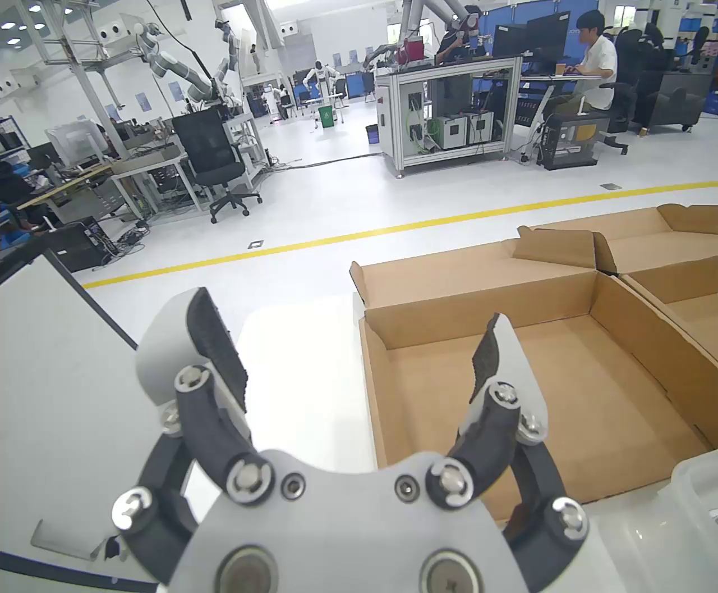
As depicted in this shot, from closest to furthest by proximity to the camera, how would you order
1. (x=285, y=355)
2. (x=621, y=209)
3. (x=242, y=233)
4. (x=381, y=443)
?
(x=381, y=443), (x=285, y=355), (x=621, y=209), (x=242, y=233)

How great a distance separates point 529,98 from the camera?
255.0 cm

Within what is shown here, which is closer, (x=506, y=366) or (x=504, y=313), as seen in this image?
(x=506, y=366)

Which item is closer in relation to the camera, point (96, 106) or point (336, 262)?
point (336, 262)

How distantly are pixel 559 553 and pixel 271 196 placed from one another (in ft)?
11.385

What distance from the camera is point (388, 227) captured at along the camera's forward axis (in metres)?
2.106

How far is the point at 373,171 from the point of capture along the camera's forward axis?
312.3 cm

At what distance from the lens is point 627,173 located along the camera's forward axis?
2.145 metres

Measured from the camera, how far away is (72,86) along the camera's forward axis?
3.064m

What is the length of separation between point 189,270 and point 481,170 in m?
2.857

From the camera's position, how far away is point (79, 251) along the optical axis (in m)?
2.565

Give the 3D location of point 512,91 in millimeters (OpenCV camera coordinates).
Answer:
(1562, -1997, 2433)

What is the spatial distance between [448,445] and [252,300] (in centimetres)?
163.3

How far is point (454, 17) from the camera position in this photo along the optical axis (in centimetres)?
245.5

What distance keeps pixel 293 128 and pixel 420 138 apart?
370.5cm

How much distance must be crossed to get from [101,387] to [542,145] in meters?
3.496

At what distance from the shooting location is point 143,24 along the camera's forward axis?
2350 mm

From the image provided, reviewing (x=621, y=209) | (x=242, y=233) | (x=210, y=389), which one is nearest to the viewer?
(x=210, y=389)

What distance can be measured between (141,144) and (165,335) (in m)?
4.607

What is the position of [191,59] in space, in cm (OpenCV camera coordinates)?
(-190.3, -288.2, 298.9)

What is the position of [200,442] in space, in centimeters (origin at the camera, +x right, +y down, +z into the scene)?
(-3.9, 3.7, 6.8)

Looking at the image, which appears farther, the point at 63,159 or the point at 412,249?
the point at 63,159

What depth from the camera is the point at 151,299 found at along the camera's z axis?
6.369 feet
